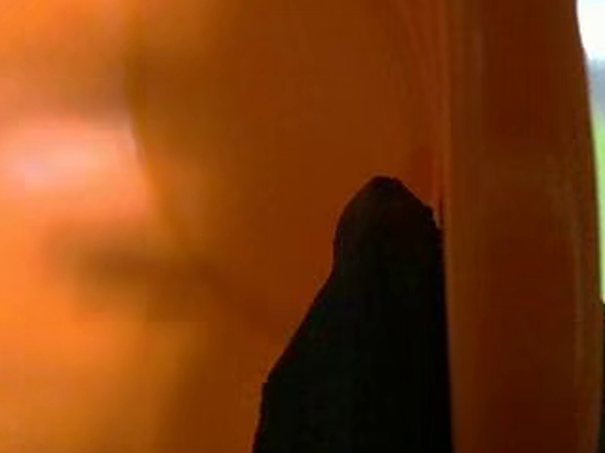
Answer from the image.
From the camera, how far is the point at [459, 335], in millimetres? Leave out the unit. 60
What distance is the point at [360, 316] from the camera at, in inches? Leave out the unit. 2.7
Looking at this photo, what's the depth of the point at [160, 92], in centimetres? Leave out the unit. 17.3
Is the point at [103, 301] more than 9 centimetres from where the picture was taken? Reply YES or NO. YES.
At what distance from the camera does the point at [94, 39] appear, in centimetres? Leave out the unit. 17.5
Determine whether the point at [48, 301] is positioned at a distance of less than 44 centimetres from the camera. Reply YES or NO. YES.
